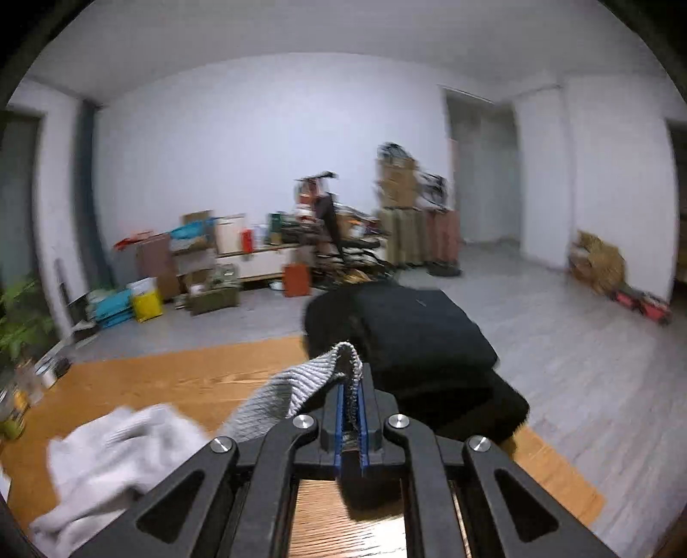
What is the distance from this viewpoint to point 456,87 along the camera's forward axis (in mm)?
2365

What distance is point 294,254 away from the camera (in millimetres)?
2330

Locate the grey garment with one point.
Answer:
(301, 386)

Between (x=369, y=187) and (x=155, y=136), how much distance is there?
7.744 feet

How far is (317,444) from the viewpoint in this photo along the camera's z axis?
7.9cm

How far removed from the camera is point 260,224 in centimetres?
235.7

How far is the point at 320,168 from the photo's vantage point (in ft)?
7.714

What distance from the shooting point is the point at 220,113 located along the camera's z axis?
6.264 feet

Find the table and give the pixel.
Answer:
(172, 378)

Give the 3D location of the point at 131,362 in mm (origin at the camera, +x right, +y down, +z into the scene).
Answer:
(-548, 165, 503)

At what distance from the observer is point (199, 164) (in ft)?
6.641

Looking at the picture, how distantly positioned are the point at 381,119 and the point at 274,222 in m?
1.600

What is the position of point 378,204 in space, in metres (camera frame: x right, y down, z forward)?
(0.364, -0.978, 2.613)

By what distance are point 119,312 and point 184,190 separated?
1.323 metres

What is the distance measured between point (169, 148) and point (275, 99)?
45.54 inches

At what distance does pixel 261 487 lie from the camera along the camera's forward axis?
0.182 feet
